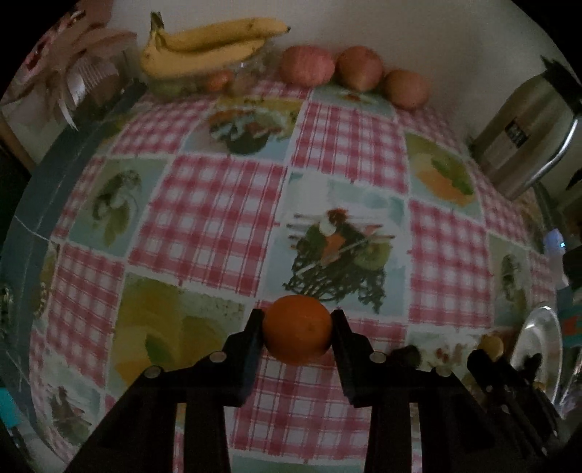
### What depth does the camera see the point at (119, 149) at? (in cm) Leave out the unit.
20.4

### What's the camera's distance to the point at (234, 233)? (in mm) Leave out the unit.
179

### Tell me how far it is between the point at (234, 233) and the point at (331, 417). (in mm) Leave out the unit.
169

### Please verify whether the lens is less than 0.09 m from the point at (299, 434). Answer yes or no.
No

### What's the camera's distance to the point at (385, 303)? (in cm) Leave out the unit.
16.9

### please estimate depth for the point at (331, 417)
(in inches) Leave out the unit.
5.4

